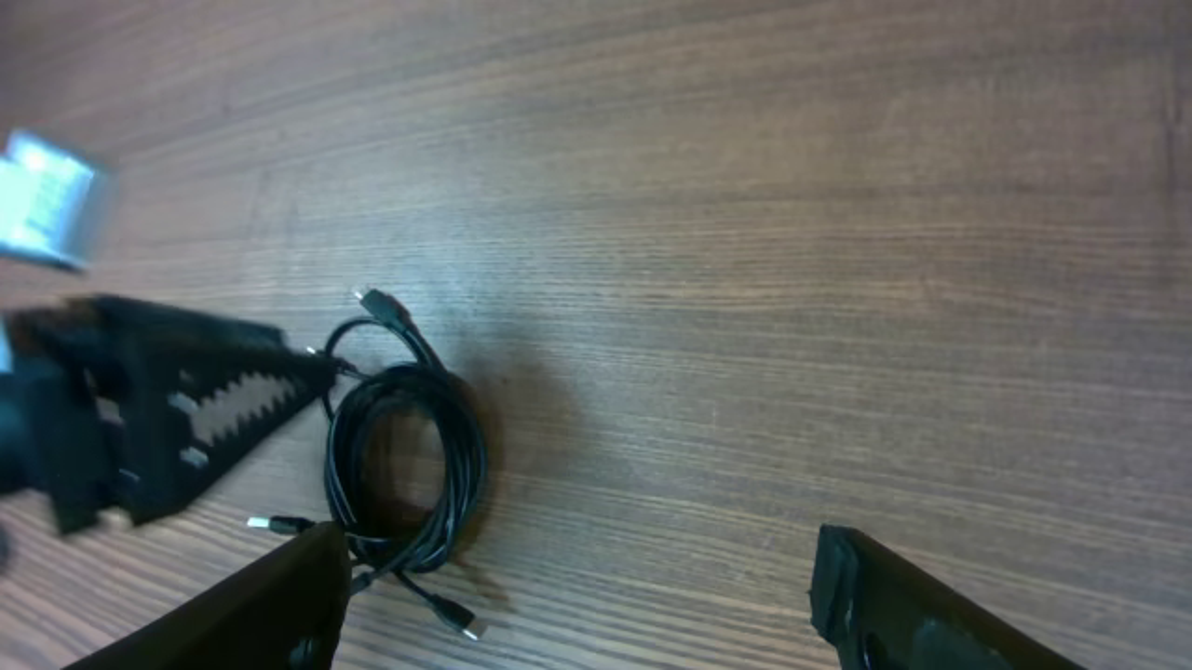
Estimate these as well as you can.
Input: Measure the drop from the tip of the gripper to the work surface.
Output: 16.3 cm
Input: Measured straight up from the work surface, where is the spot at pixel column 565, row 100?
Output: 0.0 cm
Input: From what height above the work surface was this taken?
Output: 25.6 cm
